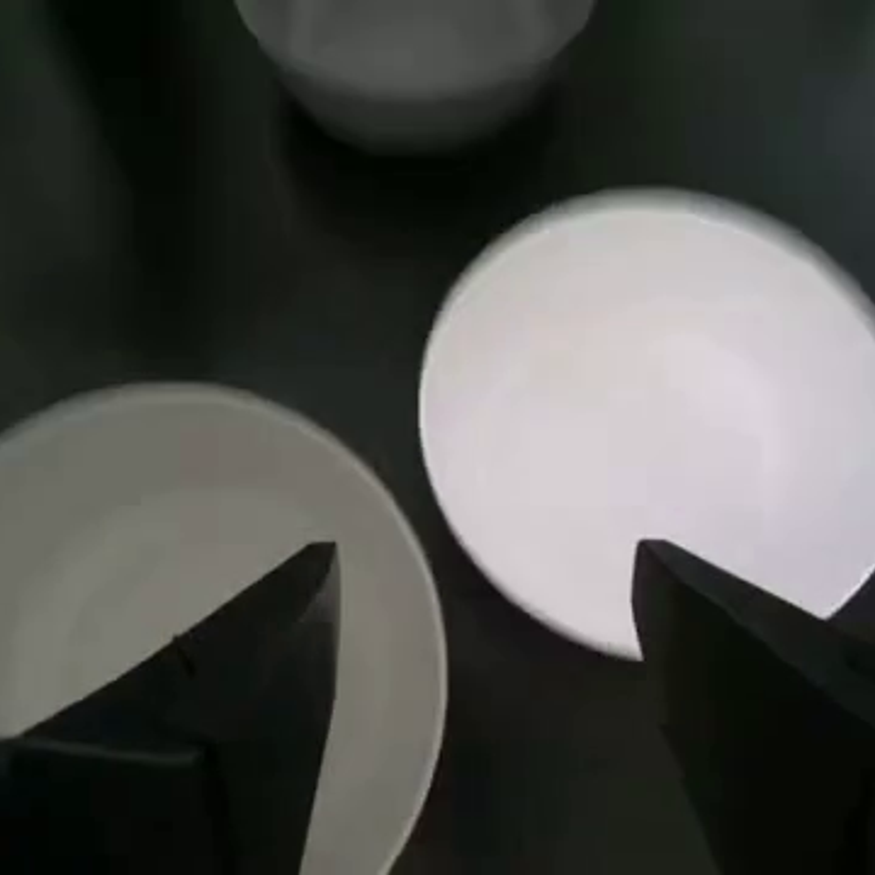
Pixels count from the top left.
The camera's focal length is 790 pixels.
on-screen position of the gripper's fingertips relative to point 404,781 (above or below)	above
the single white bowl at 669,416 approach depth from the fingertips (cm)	19.8
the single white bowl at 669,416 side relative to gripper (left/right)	right
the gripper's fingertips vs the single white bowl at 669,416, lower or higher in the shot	lower
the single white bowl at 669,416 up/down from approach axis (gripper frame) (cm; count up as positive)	-3.9
